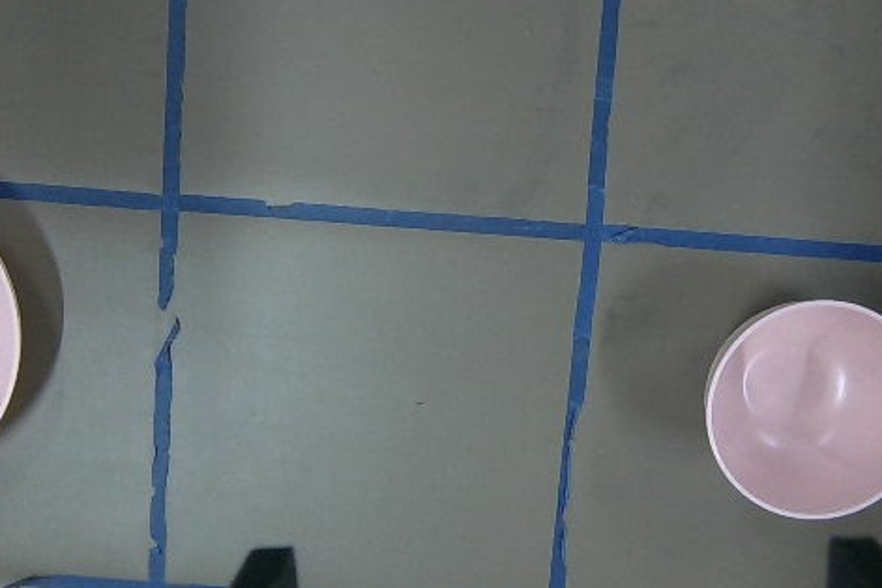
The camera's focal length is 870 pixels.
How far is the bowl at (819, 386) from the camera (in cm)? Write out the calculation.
Actual span ≈ 12.2 cm
Opposite edges: (818, 300), (818, 517)
Apparent span = 517 − 300 = 217 px
Distance = focal length × actual span / apparent span = 870 × 12.2 / 217 = 48.9 cm
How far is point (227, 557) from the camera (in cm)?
52.4
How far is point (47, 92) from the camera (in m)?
0.49
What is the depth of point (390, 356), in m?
0.51
